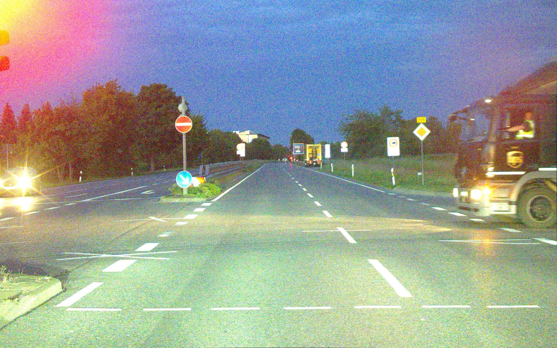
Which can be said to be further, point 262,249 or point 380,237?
point 380,237

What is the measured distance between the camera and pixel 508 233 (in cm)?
2057

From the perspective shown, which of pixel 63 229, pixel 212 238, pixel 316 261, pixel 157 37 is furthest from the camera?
pixel 157 37

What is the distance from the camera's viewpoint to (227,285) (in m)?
12.0

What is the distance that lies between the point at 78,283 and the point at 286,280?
8.34 feet

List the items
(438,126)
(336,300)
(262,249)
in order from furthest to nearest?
1. (438,126)
2. (262,249)
3. (336,300)

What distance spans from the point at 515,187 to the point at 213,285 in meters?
11.5

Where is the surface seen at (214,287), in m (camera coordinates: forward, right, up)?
(11.69, -0.73, -1.37)

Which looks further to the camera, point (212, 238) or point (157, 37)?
point (157, 37)

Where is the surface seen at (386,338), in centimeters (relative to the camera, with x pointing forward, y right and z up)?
(840, 93, -141)

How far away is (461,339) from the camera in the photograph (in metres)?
8.37

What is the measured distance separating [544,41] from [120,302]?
14.4m

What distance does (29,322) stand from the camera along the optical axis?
926cm

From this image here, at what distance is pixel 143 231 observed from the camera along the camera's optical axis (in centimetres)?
2066

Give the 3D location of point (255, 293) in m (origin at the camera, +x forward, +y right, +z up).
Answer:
(11.19, -0.24, -1.38)

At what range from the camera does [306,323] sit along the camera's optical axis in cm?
921

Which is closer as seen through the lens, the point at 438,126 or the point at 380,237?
the point at 380,237

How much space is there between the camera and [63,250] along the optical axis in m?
16.6

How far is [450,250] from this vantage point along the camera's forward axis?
16481mm

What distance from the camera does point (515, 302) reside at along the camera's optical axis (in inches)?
419

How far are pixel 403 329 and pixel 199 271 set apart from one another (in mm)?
4983

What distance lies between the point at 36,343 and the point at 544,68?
1648cm

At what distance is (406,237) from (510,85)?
16.6 feet
